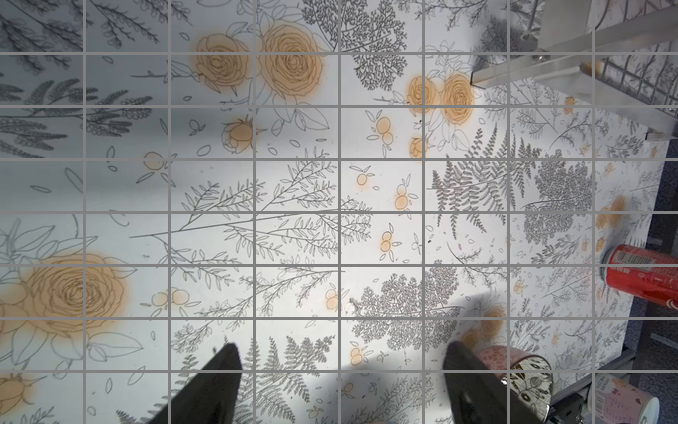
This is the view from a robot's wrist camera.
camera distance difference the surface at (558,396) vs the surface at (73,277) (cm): 28.1
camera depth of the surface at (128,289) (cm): 15.1
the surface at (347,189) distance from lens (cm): 19.7
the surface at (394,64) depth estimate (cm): 19.5
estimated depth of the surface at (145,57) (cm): 13.5
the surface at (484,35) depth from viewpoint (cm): 22.6
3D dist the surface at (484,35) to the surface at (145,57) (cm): 25.6
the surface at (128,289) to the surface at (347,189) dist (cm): 14.7
